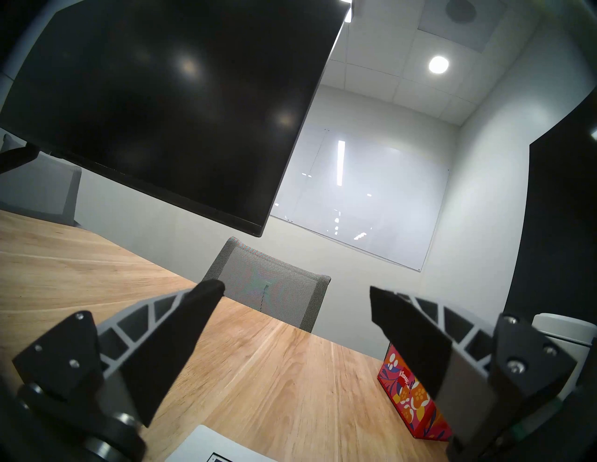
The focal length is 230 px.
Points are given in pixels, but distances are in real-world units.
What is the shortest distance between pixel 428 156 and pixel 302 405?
2.916 m

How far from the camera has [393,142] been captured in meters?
2.628

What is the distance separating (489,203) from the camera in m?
1.457

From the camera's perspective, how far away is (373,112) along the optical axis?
2.731 meters

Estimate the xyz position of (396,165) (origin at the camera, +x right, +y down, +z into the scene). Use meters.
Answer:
(1.188, -0.713, 2.578)

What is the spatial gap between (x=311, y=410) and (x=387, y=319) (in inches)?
12.73

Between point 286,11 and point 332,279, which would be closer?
point 286,11

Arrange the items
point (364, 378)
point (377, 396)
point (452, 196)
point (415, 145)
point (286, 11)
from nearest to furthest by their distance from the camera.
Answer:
point (286, 11)
point (377, 396)
point (364, 378)
point (452, 196)
point (415, 145)

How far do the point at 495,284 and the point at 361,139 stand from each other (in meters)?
2.130

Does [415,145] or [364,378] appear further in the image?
[415,145]

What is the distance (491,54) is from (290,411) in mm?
2617

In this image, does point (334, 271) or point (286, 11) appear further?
point (334, 271)

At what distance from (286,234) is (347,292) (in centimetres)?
94.9

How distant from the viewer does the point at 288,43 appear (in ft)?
0.936

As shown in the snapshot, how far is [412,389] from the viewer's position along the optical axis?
363 mm

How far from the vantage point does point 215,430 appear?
0.207 m

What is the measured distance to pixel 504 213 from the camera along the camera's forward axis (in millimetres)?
1258

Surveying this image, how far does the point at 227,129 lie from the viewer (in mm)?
287

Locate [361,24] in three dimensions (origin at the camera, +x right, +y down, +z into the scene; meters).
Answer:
(0.606, -1.862, 1.800)

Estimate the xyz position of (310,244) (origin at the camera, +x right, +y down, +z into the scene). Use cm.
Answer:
(17.0, 21.4, 261.4)

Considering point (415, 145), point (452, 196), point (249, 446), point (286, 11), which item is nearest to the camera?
point (249, 446)

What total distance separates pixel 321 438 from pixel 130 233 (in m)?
3.148

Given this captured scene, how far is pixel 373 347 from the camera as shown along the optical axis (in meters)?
2.289
